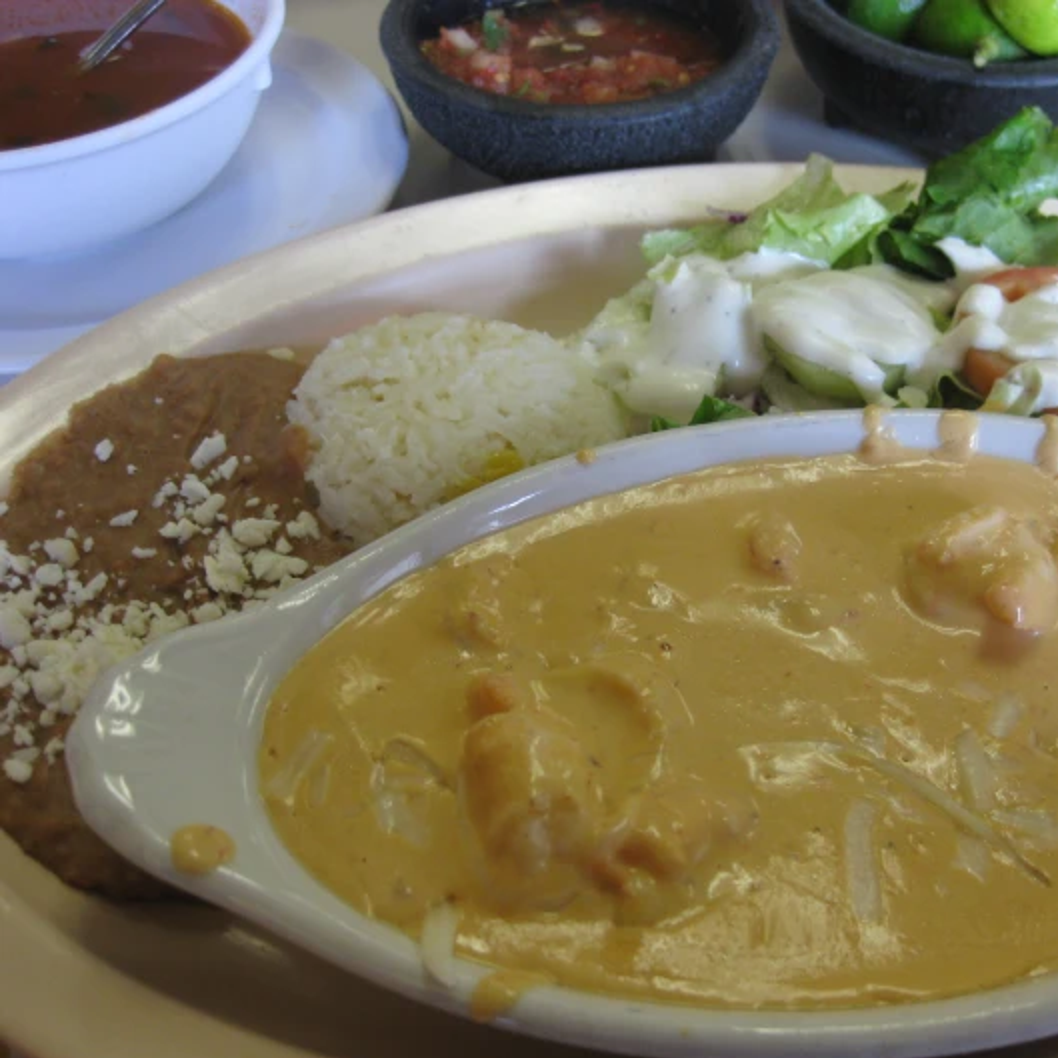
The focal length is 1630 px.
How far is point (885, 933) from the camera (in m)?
0.248
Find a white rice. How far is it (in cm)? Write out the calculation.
Location: (441, 413)
Edges: (313, 441), (597, 381)
Size in the image = √((597 − 313)² + (441 − 381)²) = 290 px
Actual size ≈ 6.3 cm
Depth = focal length × actual size ÷ size in the image = 1630 × 6.3 ÷ 290 = 35.4 cm
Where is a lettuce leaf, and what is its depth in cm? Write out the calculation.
Location: (791, 223)
Edges: (643, 249), (911, 199)
Size in the image = √((911 − 643)² + (249 − 199)²) = 273 px
Actual size ≈ 6.4 cm
Depth = focal length × actual size ÷ size in the image = 1630 × 6.4 ÷ 273 = 38.2 cm
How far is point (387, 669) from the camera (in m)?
0.267
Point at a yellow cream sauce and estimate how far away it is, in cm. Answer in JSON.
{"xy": [819, 733], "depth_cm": 26.5}
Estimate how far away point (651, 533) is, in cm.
28.6
